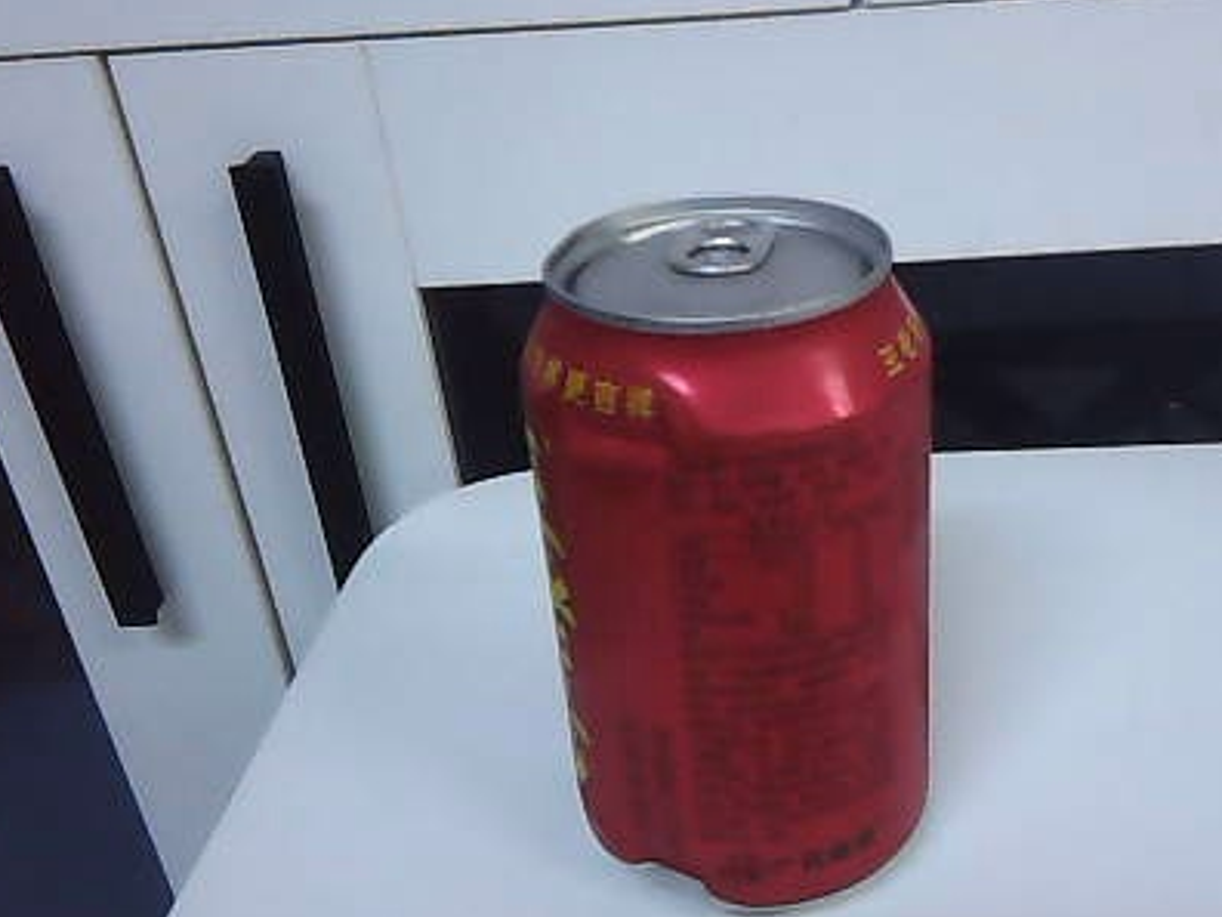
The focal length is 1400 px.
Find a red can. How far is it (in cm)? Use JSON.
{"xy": [726, 359], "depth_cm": 19.1}
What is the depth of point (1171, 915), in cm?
23.8
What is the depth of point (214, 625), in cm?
46.5
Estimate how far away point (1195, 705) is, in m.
0.284
